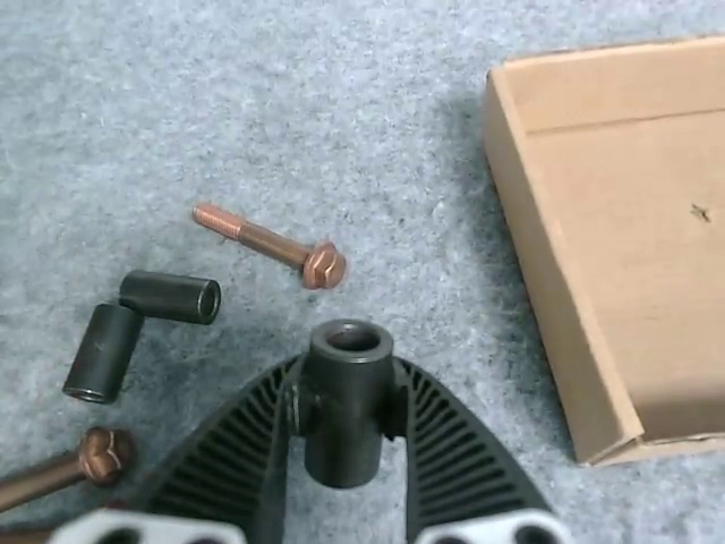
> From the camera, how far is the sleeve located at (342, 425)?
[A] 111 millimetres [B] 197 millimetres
[A]
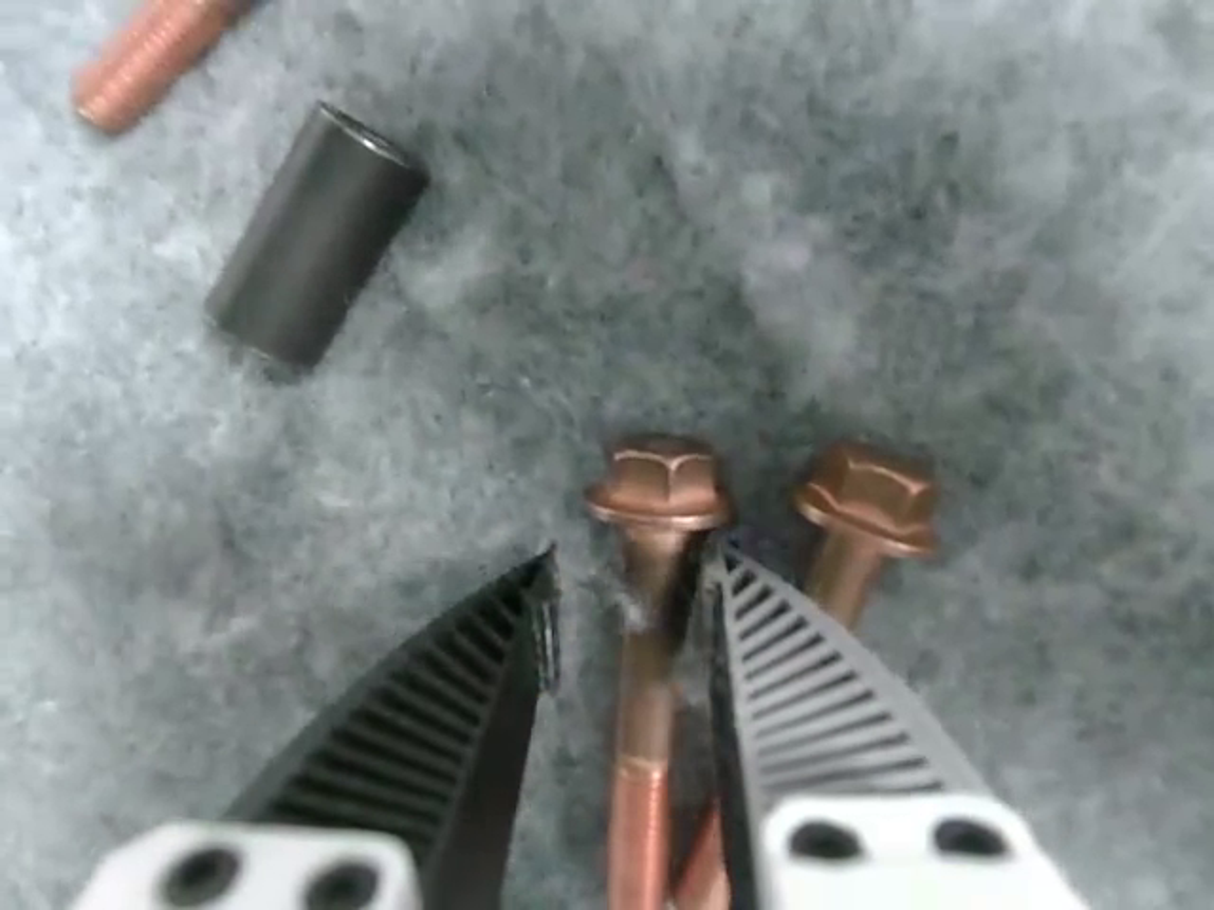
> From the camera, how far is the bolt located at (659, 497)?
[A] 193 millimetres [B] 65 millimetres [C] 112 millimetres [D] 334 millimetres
[C]
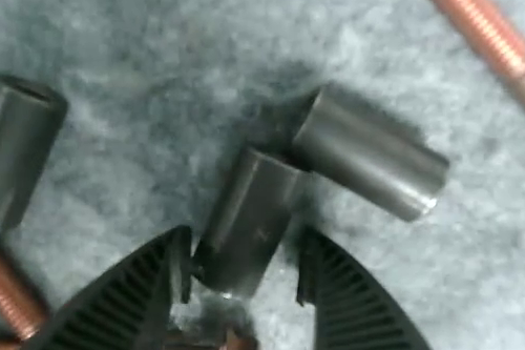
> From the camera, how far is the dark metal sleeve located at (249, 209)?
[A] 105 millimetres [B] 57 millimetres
[A]
